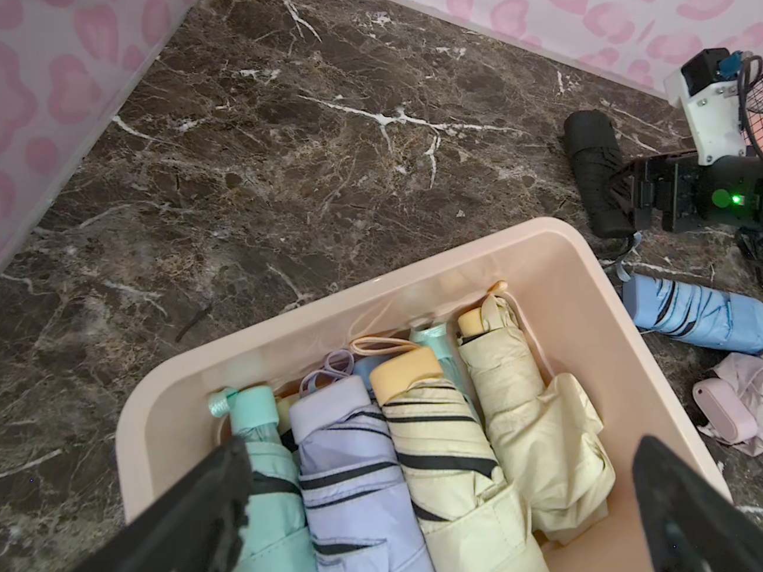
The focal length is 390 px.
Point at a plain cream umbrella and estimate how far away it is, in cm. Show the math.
Position in the image: (471, 508)
Edges: (410, 491), (496, 461)
Apparent span = √((496 - 410)² + (491 - 461)²) = 91 px
Real span ≈ 5.7 cm
Depth = focal length · real span / apparent span = 390 · 5.7 / 91 = 24.4 cm
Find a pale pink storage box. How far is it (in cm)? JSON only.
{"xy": [580, 330], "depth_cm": 30.1}
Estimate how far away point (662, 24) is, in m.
0.552
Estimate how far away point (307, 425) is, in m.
0.259
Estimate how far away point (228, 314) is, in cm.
34.6
